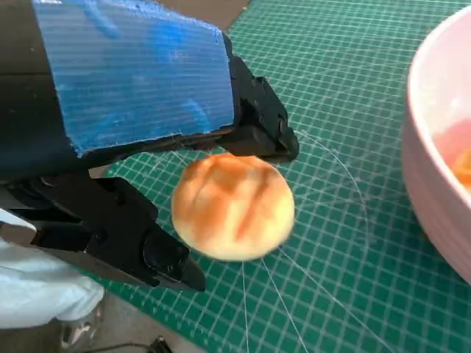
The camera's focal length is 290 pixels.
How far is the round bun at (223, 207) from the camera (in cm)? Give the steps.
True size ≈ 7.2 cm
Edge pixels: (171, 207), (294, 207)
Size in the image = 294 − 171 = 123 px
Depth = focal length × true size / size in the image = 290 × 7.2 / 123 = 17.0 cm
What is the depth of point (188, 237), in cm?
16.4
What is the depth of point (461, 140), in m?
0.190
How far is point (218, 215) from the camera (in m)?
0.160
